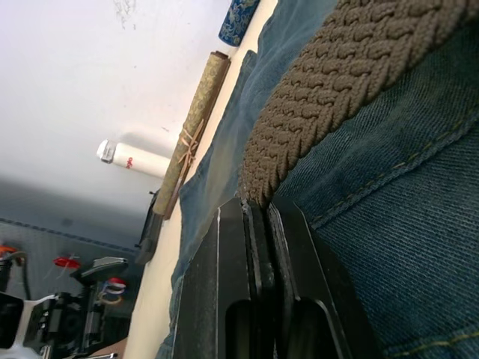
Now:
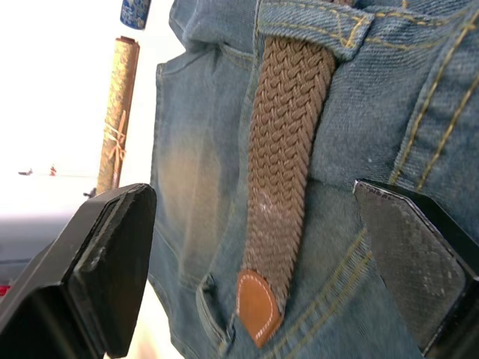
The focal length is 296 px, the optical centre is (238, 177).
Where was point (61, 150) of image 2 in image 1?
[141, 148]
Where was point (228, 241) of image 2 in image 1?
hidden
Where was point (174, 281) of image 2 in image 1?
hidden
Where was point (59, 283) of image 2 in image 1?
on the gripper
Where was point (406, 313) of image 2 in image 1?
on the gripper
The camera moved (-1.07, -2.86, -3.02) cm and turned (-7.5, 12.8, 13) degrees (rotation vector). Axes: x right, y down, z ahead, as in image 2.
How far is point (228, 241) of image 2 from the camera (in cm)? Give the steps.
Same point in image 1: hidden, so can't triangulate
Depth by eye ≈ 19.0 cm
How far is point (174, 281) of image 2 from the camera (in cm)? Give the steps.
Same point in image 1: hidden, so can't triangulate
Depth by eye ≈ 30.6 cm
